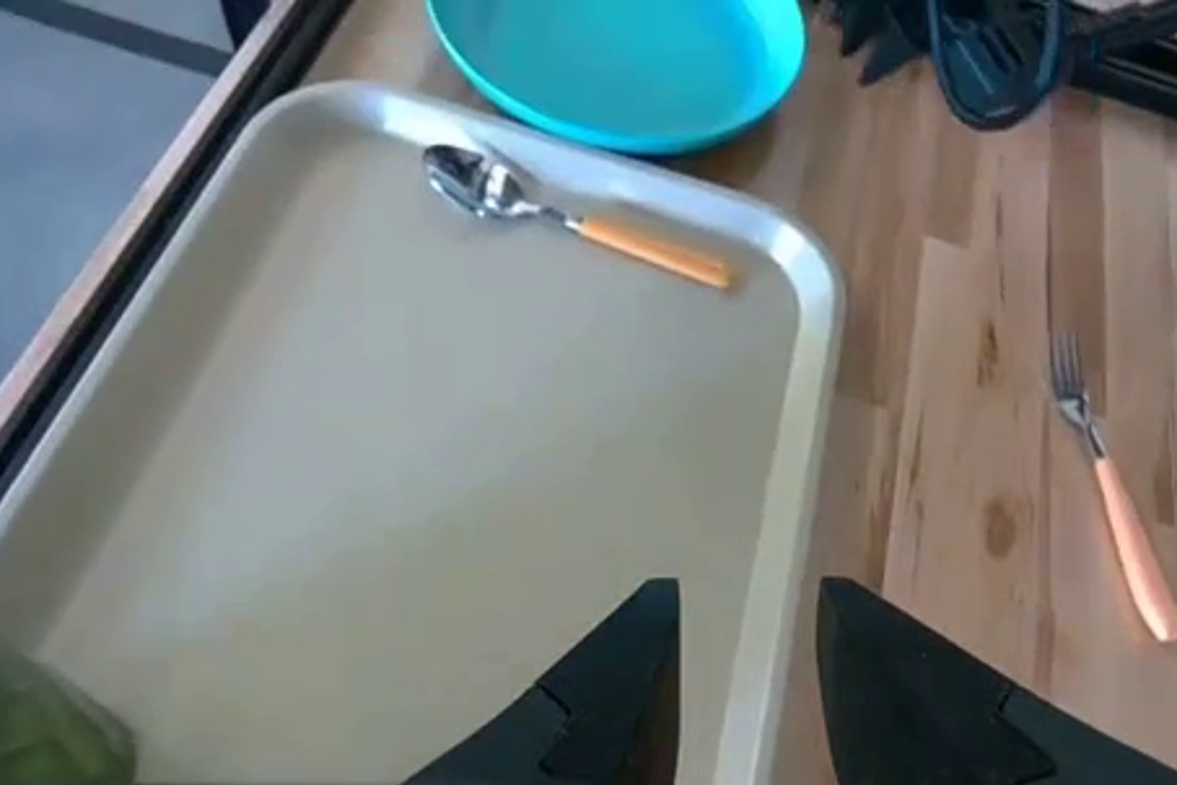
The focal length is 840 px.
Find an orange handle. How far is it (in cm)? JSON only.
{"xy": [1147, 581], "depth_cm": 47.3}
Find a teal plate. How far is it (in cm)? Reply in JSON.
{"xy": [639, 76], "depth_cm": 56.9}
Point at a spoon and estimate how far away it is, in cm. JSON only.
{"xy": [473, 180], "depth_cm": 48.2}
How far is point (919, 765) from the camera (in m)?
0.07
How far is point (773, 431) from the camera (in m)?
0.47
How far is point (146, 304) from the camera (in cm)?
40.9
